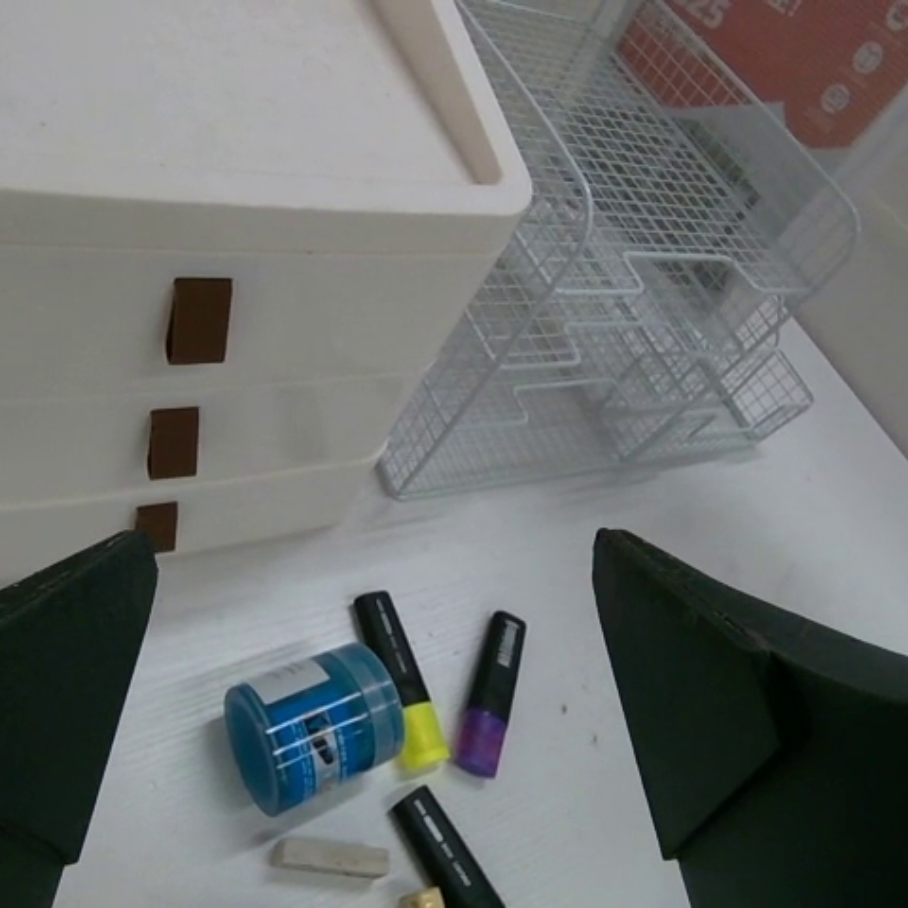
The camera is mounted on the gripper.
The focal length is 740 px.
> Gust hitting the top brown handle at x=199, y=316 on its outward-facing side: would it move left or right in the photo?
Right
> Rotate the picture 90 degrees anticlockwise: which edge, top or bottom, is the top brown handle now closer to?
Bottom
